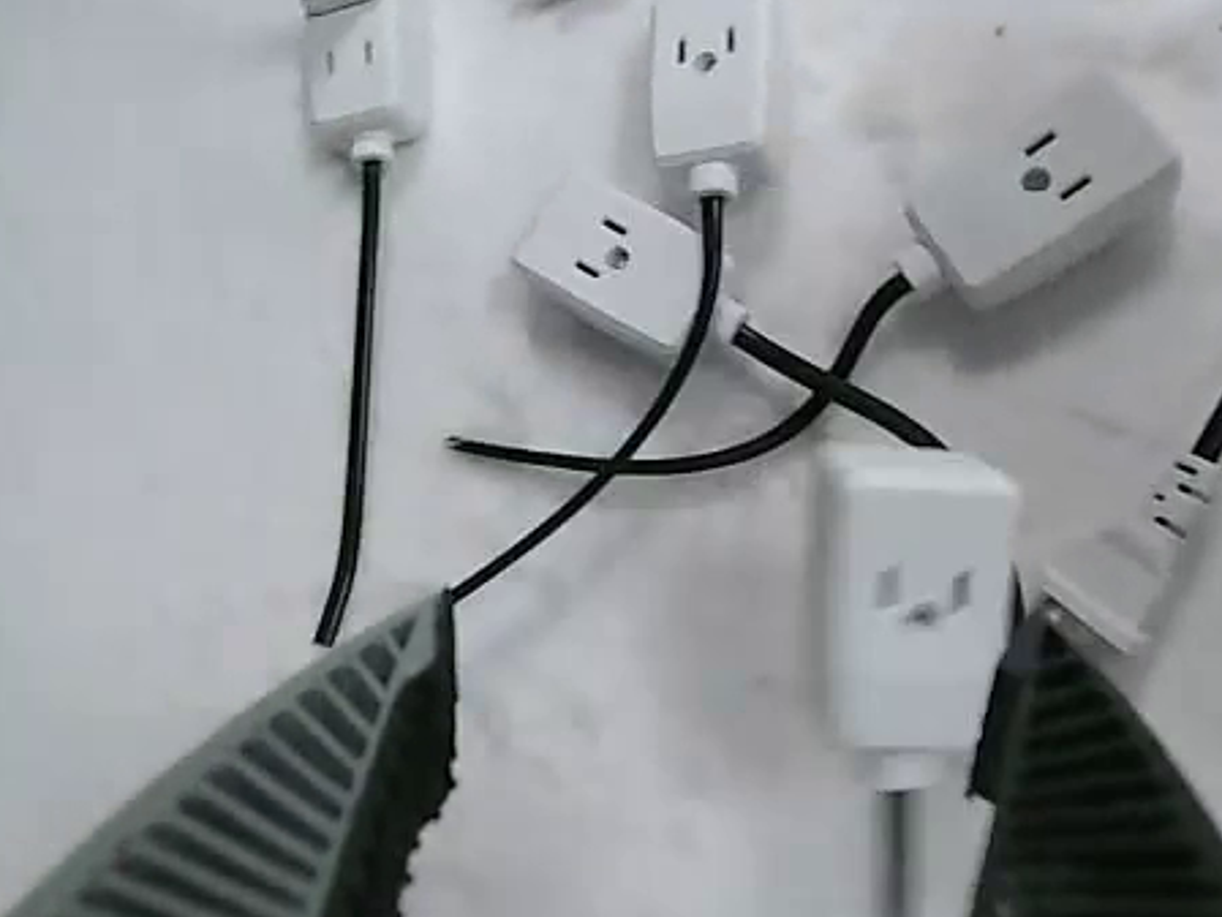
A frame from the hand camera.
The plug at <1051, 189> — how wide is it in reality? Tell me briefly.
Around 30mm, I'd say.
